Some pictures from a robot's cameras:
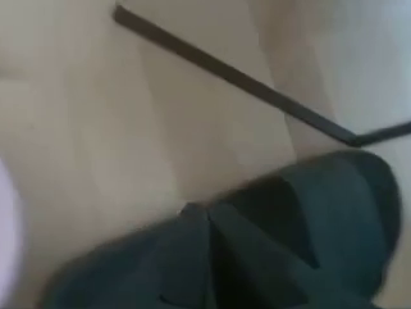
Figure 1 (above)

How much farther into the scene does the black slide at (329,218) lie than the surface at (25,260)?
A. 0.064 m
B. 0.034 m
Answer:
B. 0.034 m
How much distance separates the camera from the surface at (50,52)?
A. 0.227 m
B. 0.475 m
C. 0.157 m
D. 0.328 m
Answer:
A. 0.227 m
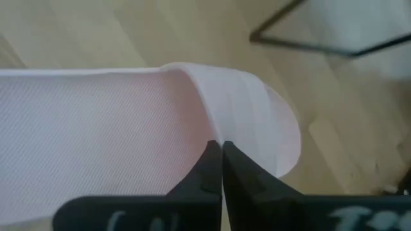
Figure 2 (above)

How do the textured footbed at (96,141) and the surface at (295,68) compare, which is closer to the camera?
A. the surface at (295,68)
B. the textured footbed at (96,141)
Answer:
B. the textured footbed at (96,141)
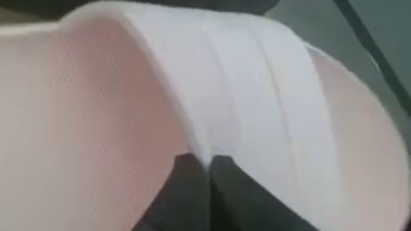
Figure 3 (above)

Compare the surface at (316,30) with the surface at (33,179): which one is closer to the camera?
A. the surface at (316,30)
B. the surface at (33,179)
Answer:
B. the surface at (33,179)
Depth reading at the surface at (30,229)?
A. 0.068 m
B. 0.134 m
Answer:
B. 0.134 m
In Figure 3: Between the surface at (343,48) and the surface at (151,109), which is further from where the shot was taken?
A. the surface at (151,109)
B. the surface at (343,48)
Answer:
B. the surface at (343,48)
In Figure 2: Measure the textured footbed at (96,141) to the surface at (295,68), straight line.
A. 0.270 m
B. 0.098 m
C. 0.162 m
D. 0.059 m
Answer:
A. 0.270 m
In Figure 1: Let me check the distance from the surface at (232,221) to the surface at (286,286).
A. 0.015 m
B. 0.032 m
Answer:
B. 0.032 m
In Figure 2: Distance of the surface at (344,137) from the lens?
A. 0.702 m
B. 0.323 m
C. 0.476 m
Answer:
B. 0.323 m
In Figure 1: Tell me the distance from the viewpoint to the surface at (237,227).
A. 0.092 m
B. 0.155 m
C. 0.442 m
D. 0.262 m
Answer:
A. 0.092 m
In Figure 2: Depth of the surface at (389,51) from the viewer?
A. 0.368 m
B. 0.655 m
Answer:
A. 0.368 m
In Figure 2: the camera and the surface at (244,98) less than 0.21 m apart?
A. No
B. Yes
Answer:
B. Yes
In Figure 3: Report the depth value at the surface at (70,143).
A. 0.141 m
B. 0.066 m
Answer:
A. 0.141 m
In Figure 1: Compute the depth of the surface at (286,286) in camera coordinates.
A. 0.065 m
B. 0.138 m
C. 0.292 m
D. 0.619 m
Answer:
A. 0.065 m
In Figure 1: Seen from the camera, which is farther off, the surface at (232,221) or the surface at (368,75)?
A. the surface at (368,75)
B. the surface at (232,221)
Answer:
A. the surface at (368,75)
